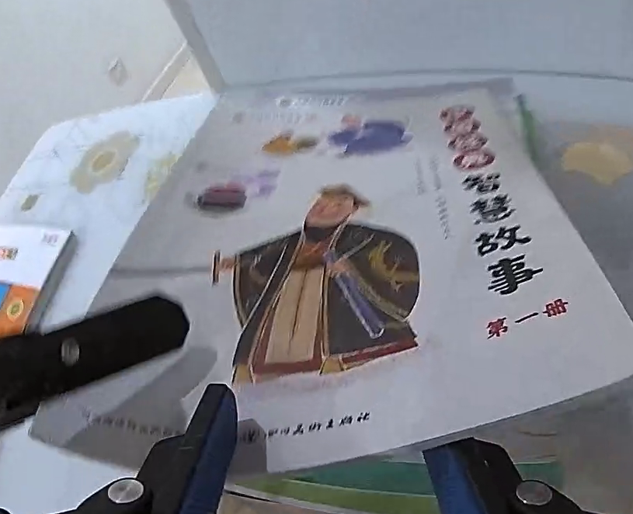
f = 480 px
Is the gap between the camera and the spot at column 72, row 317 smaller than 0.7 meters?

yes

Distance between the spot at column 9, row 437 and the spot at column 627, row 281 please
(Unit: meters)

My estimate is 0.435 meters.

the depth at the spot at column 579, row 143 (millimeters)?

Close to 309 millimeters.

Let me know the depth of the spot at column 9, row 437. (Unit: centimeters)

Roughly 29.0 centimeters.

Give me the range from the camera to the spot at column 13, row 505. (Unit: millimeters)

Estimated at 255 millimeters.

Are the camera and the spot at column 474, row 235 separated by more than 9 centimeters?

yes

